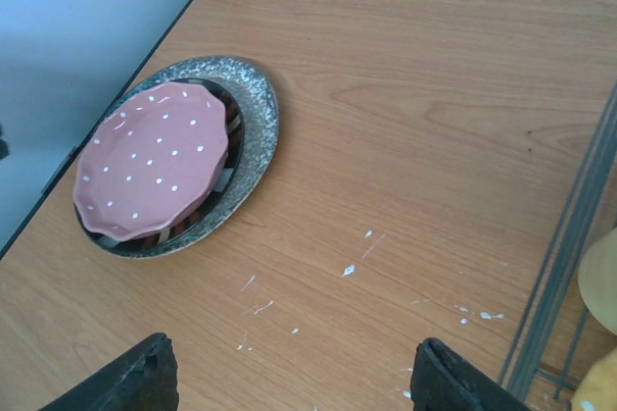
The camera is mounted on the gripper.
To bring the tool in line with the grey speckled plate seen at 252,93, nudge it left.
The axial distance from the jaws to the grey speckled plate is 40.8 centimeters.
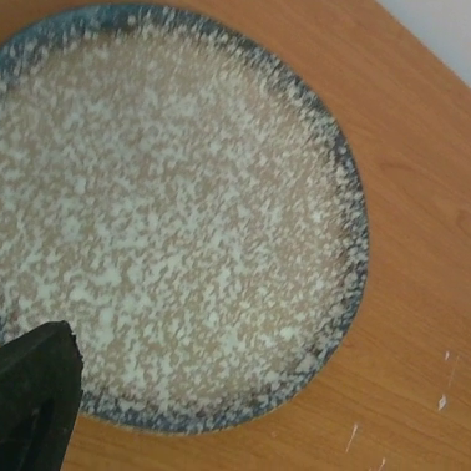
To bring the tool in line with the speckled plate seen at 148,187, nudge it left.
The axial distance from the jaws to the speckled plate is 19.4 centimeters.
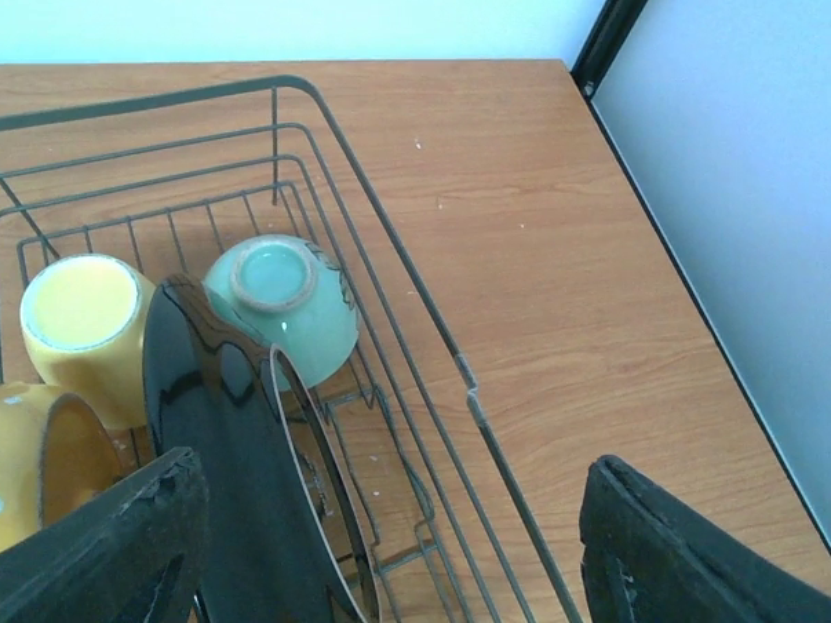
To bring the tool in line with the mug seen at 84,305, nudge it left.
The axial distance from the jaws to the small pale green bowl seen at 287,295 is 22.9 centimeters.
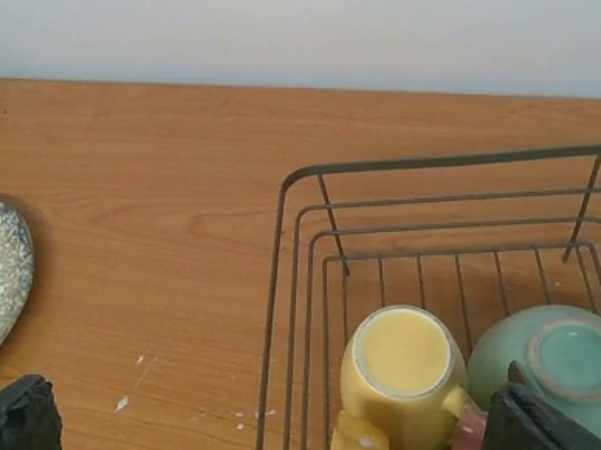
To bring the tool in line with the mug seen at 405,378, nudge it right.
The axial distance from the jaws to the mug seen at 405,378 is 18.1 centimeters.
